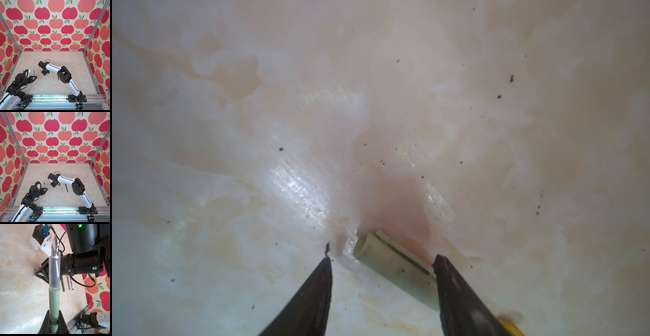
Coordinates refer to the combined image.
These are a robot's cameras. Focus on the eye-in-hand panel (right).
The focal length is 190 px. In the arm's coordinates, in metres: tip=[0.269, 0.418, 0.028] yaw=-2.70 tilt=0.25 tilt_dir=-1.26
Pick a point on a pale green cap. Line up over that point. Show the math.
Pale green cap: at (389, 262)
Where the gripper would land: (381, 262)
Gap right in the image: about 0.004 m
Gap up in the image: about -0.001 m
Image right, in the arm's axes = (cos(yaw), sin(yaw)) = (cos(-2.70), sin(-2.70)) = (-0.904, -0.427)
Image up, in the arm's axes = (-sin(yaw), cos(yaw)) = (0.427, -0.904)
Move = gap right * image right + gap up * image up = 0.004 * (-0.904, -0.427) + (-0.001) * (0.427, -0.904) = (-0.004, -0.001) m
New position = tip + move = (0.269, 0.418) + (-0.004, -0.001) = (0.265, 0.417) m
Distance to move = sqrt((-0.004)^2 + (-0.001)^2) = 0.004 m
Lined up before the move (within 0.02 m)? 0.004 < 0.02, so yes
